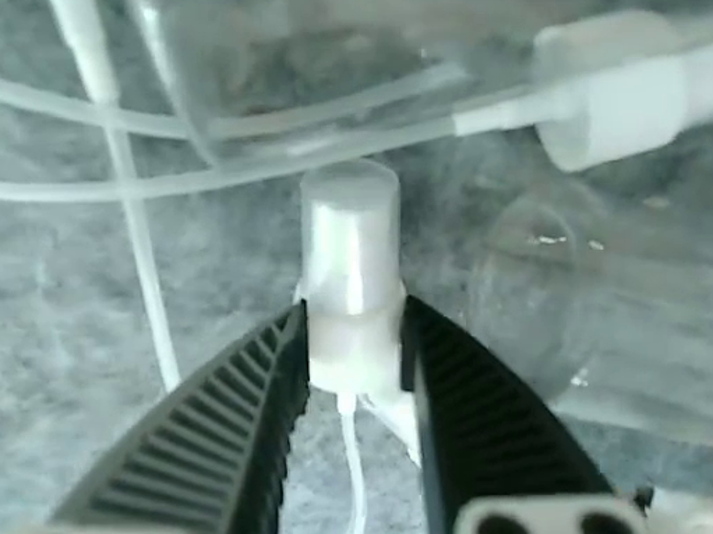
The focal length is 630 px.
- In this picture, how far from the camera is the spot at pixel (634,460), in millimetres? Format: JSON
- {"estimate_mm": 190}
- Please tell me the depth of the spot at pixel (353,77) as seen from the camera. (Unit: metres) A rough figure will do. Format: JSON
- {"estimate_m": 0.11}
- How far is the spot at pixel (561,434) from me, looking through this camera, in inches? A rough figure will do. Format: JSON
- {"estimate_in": 4}
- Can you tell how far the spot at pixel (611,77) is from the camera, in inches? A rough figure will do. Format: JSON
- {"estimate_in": 4}
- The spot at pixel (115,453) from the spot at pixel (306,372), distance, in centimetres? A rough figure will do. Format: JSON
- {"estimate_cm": 4}
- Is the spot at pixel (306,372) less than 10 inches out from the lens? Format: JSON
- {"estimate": true}
